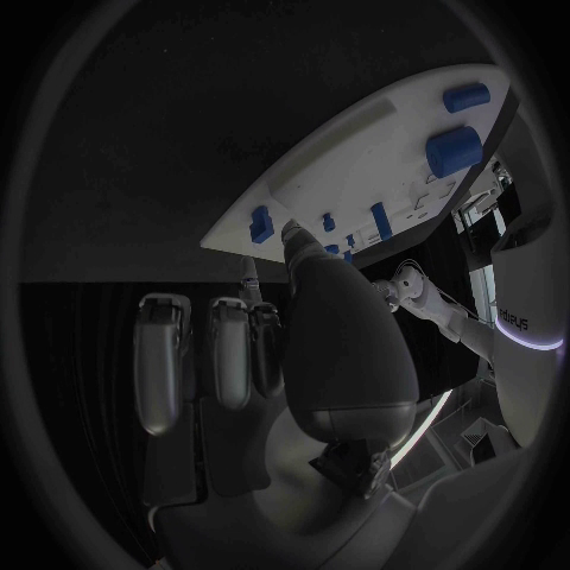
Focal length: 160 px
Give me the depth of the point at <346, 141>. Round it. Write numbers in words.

Nine centimetres.

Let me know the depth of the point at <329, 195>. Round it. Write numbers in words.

Fourteen centimetres.

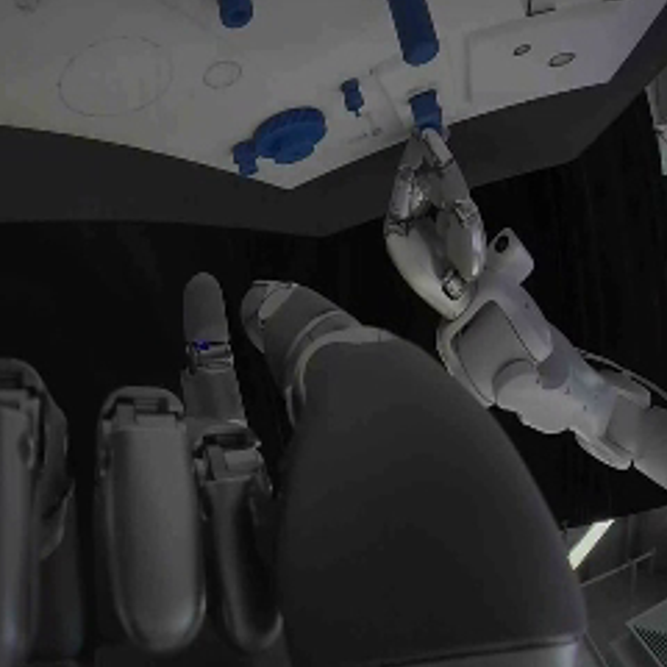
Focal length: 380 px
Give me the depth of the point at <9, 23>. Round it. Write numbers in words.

Nine centimetres.

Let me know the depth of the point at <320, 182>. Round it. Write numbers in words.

Forty-eight centimetres.

